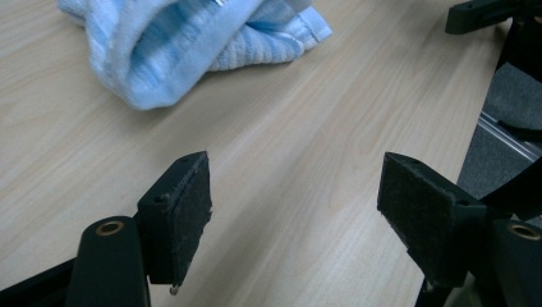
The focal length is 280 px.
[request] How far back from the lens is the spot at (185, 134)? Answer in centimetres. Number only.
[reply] 17.7
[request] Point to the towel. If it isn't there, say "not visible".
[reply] (185, 44)
